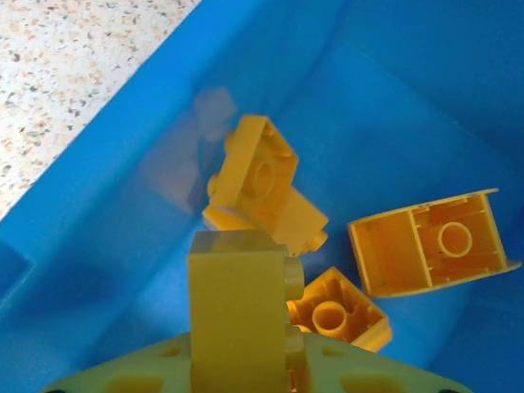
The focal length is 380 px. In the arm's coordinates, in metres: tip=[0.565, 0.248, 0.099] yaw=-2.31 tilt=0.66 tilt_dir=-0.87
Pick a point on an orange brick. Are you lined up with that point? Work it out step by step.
Orange brick: at (234, 303)
Where the gripper would land, going straight down: (249, 351)
Offset right in the image ≈ -0.005 m
Offset up in the image ≈ 0.013 m
Image right, in the arm's axes = (cos(yaw), sin(yaw)) = (cos(-2.31), sin(-2.31)) = (-0.674, -0.739)
Image up, in the arm's axes = (-sin(yaw), cos(yaw)) = (0.739, -0.674)
Move = offset right * image right + offset up * image up = -0.005 * (-0.674, -0.739) + 0.013 * (0.739, -0.674) = (0.013, -0.005) m
Goal = tip + move = (0.565, 0.248) + (0.013, -0.005) = (0.578, 0.243) m
Distance to move = sqrt(0.013^2 + (-0.005)^2) = 0.014 m
Lined up (within 0.02 m)? 0.014 < 0.02, so yes
